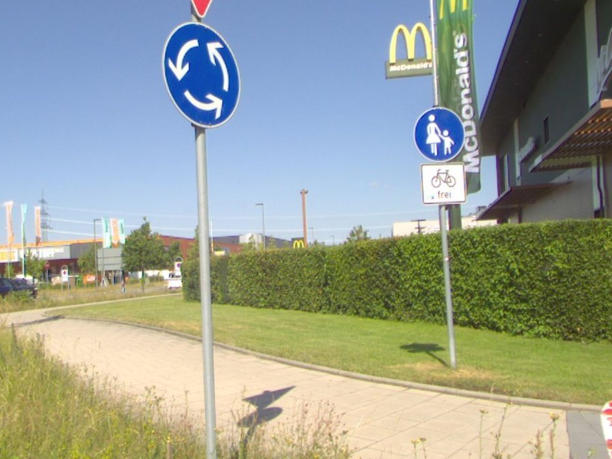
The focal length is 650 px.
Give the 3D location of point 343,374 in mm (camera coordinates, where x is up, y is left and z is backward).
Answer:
(-1619, -410, -7735)

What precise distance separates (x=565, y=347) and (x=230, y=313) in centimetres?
887

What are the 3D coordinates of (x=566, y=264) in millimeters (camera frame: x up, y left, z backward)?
(-510, -3666, -10238)

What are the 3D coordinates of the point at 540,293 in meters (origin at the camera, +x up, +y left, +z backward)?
(-0.95, -3.45, -10.61)

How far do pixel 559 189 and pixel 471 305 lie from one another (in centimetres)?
1844

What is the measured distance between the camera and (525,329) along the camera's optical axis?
10808 millimetres

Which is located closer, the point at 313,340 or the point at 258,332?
the point at 313,340

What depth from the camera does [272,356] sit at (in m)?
9.14

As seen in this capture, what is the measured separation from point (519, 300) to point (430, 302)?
6.67 feet

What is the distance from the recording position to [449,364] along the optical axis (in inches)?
328

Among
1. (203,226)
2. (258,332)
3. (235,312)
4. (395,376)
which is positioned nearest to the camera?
(395,376)

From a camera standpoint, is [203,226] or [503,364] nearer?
[503,364]

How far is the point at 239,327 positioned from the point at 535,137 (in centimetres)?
2495

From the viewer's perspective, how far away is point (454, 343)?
10384mm

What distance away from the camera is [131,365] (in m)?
8.93

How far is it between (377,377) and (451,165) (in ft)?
8.08

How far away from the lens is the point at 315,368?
26.7 feet

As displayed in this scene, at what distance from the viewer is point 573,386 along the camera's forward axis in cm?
715

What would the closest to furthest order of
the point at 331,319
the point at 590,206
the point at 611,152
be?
the point at 331,319 < the point at 611,152 < the point at 590,206

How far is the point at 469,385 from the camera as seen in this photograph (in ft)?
23.3

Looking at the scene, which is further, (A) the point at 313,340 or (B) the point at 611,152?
(B) the point at 611,152

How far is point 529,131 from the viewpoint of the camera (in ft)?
118

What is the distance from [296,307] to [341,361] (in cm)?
856
